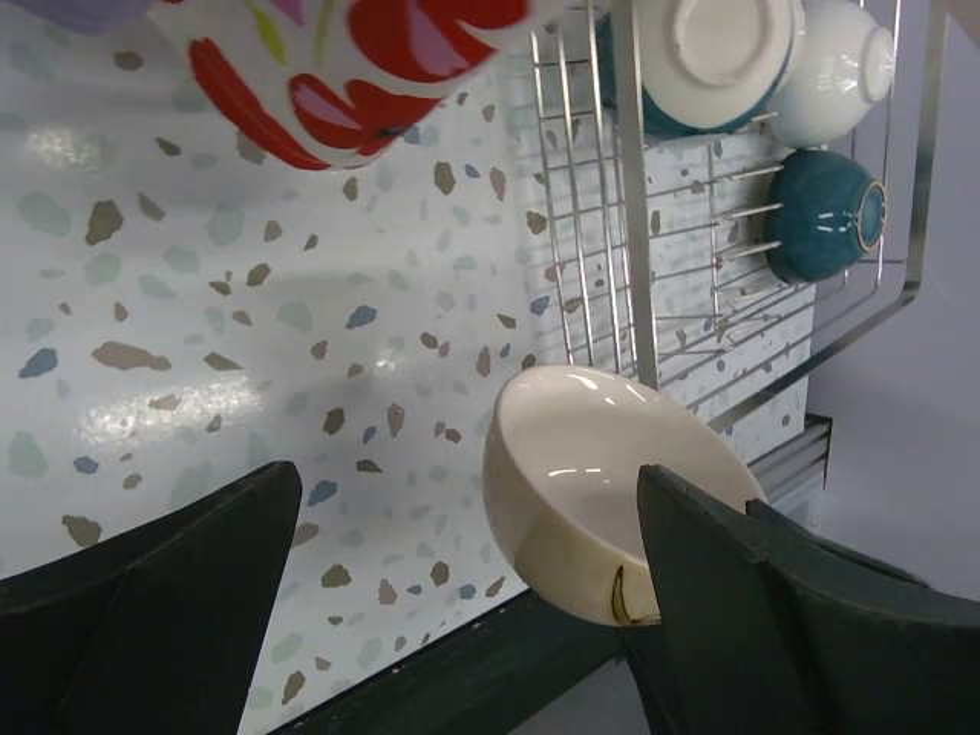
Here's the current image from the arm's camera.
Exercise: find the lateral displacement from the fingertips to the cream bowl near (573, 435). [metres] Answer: right by 0.042
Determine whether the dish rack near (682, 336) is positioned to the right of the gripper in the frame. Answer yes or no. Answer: Yes.
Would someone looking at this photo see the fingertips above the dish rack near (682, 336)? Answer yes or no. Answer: No.
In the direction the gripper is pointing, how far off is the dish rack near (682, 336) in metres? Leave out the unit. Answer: 0.295
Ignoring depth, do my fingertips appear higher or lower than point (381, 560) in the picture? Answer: Higher.
